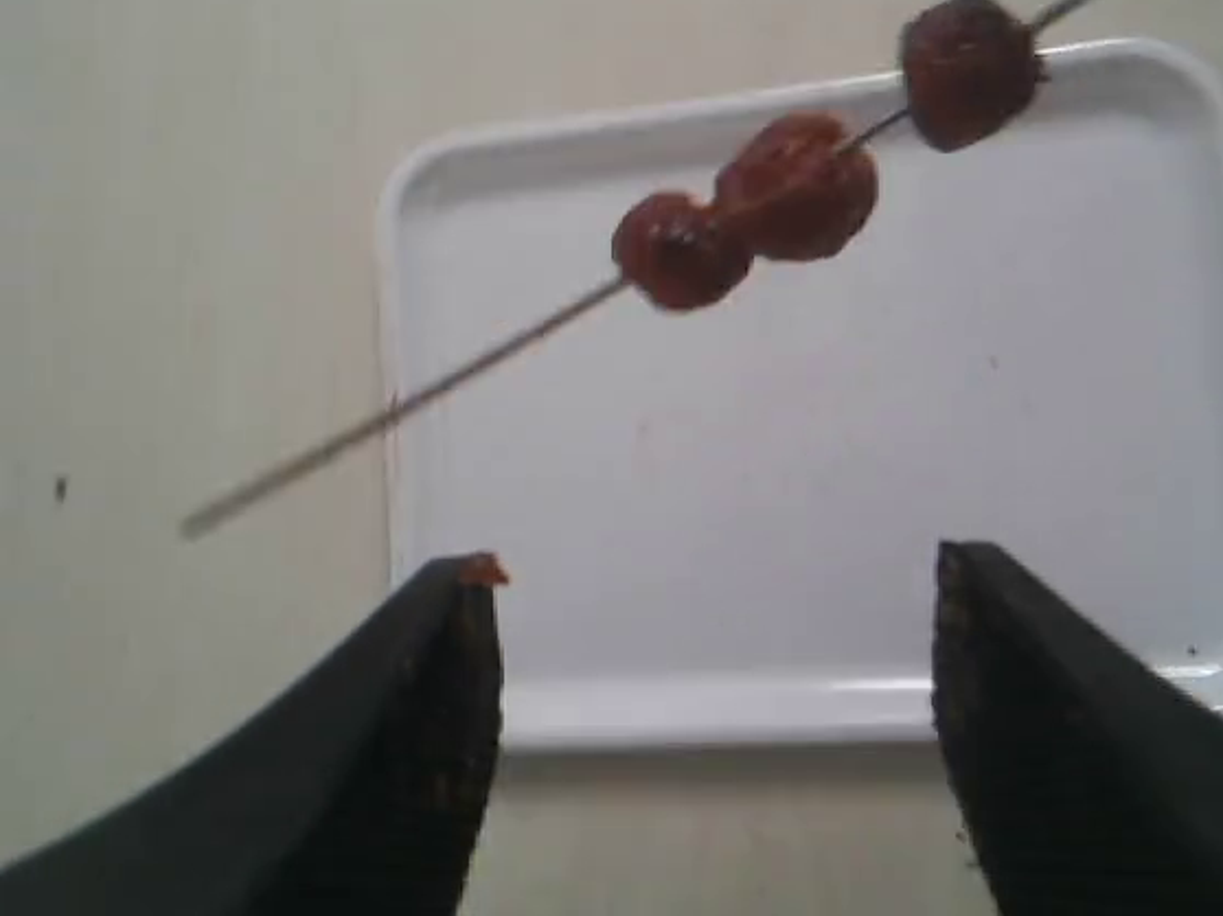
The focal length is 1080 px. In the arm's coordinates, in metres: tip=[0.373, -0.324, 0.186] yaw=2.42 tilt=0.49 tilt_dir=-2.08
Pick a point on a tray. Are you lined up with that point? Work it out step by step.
Tray: at (1035, 367)
Where the gripper would land: (778, 527)
Gap right in the image ≈ 0.075 m
Gap up in the image ≈ 0.046 m
Image right, in the arm's axes = (cos(yaw), sin(yaw)) = (cos(2.42), sin(2.42)) = (-0.751, 0.661)
Image up, in the arm's axes = (-sin(yaw), cos(yaw)) = (-0.661, -0.751)
Move = gap right × image right + gap up × image up = 0.075 × (-0.751, 0.661) + 0.046 × (-0.661, -0.751) = (-0.087, 0.015) m
Goal = tip + move = (0.373, -0.324) + (-0.087, 0.015) = (0.286, -0.309) m
Distance to move = √((-0.087)² + 0.015²) = 0.088 m
Lined up (within 0.02 m)? 0.088 ≥ 0.02, so no
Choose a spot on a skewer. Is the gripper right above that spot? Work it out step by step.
Skewer: at (279, 476)
Where the gripper would land: (778, 527)
Gap right in the image ≈ -0.156 m
Gap up in the image ≈ 0.014 m
Image right, in the arm's axes = (cos(yaw), sin(yaw)) = (cos(2.42), sin(2.42)) = (-0.751, 0.661)
Image up, in the arm's axes = (-sin(yaw), cos(yaw)) = (-0.661, -0.751)
Move = gap right × image right + gap up × image up = -0.156 × (-0.751, 0.661) + 0.014 × (-0.661, -0.751) = (0.108, -0.114) m
Goal = tip + move = (0.373, -0.324) + (0.108, -0.114) = (0.481, -0.438) m
Distance to move = √(0.108² + (-0.114)²) = 0.157 m
Lined up (within 0.02 m)? 0.157 ≥ 0.02, so no
